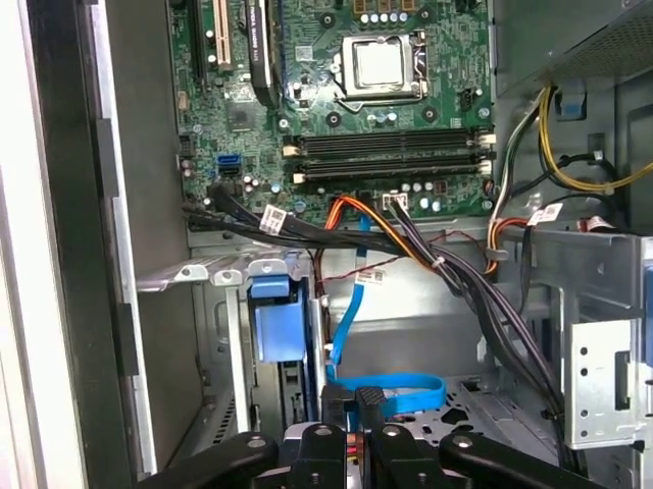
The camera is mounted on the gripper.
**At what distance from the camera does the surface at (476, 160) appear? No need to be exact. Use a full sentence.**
The distance from the camera to the surface at (476, 160) is 31cm.

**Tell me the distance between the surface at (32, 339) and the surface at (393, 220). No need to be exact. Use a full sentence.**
A straight line from the surface at (32, 339) to the surface at (393, 220) would be 32cm long.

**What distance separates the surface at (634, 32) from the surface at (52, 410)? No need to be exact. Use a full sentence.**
The Euclidean distance from the surface at (634, 32) to the surface at (52, 410) measures 50cm.

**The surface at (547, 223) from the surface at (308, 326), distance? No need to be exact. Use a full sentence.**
In the real scene, the surface at (547, 223) and the surface at (308, 326) are separated by 17cm, point to point.

